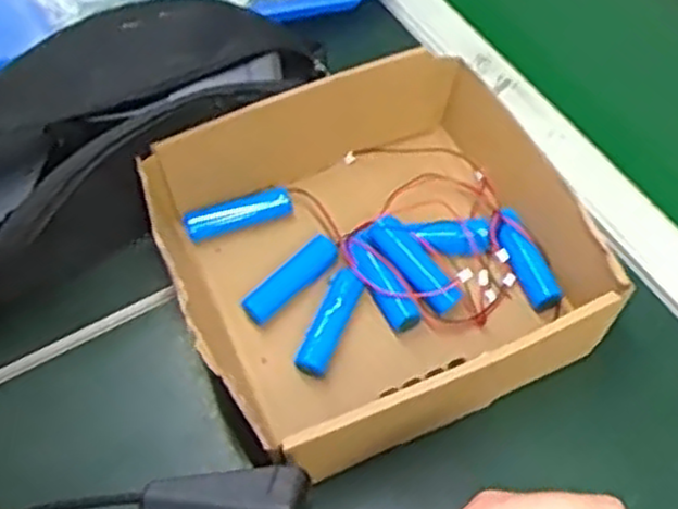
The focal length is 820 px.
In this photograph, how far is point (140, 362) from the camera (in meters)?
0.498

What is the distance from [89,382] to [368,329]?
16.8 centimetres

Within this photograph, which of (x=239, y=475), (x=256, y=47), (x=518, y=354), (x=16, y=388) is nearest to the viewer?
(x=239, y=475)

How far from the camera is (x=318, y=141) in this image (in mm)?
542

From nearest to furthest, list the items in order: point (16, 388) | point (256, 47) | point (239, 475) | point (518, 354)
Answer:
point (239, 475) → point (518, 354) → point (16, 388) → point (256, 47)

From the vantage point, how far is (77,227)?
0.494 metres

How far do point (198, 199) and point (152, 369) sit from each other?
11.0cm

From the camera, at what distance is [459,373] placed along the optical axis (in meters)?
0.398

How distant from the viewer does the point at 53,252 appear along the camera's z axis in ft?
1.621

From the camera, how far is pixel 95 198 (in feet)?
1.594

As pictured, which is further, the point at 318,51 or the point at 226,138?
the point at 318,51

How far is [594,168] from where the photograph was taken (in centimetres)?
55.4

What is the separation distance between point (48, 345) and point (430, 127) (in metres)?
0.284

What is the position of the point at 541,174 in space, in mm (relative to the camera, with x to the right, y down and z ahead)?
(120, -47, 485)

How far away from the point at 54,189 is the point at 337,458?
213mm

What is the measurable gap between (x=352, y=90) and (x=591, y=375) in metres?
0.227

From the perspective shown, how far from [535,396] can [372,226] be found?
136 mm

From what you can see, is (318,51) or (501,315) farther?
(318,51)

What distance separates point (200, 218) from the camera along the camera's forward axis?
0.521 m

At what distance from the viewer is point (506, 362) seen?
1.355 ft

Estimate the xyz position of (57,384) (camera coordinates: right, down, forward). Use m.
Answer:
(-0.165, 0.076, 0.490)

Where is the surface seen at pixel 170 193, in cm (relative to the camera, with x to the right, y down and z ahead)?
(-10.4, -3.8, 51.4)
